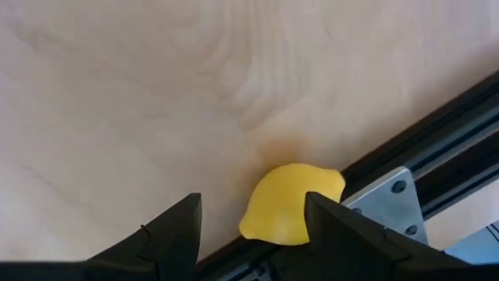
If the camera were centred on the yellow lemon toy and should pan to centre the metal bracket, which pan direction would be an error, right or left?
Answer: left
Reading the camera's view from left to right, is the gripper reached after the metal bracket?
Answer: no
